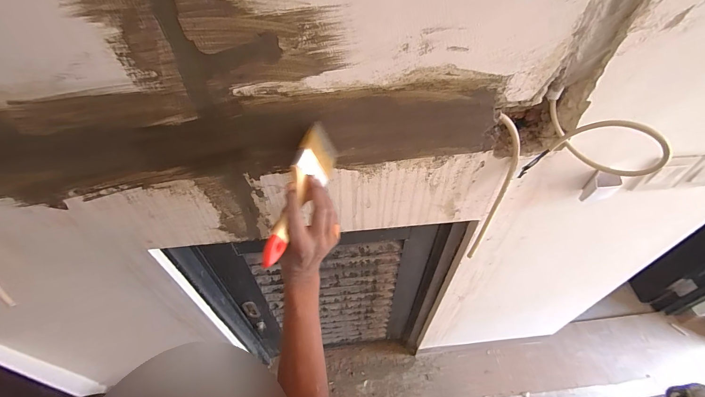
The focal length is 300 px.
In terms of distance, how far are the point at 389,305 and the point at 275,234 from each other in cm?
83.9

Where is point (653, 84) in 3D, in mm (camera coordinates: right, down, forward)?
(449, -170, 446)

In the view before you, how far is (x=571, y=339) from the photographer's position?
139.2cm

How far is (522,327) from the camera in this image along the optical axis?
122.9 cm

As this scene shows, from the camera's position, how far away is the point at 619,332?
4.704 ft

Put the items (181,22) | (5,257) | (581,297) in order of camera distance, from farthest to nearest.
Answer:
(581,297), (5,257), (181,22)

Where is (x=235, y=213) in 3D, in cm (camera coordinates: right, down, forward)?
(-21.9, 2.9, 56.1)

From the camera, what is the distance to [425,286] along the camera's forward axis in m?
0.958

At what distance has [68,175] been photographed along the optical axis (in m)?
0.466

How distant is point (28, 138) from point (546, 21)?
2.301 ft

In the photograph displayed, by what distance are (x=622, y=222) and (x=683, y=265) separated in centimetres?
111.5

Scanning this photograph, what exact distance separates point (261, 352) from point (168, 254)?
0.728 metres

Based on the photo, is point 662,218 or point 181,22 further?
point 662,218

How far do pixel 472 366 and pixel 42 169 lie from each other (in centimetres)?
155.3

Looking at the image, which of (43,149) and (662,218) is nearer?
(43,149)

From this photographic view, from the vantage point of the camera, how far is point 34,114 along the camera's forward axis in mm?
389

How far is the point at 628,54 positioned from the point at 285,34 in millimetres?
461

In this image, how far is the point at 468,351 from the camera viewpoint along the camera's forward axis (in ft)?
4.483

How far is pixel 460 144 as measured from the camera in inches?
19.61

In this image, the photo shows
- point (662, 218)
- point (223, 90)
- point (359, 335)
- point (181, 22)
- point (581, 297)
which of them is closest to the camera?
point (181, 22)

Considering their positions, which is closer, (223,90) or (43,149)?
(223,90)

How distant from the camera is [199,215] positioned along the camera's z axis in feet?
1.824

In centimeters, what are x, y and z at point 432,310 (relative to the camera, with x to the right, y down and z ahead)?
(27.6, 38.6, 103.0)
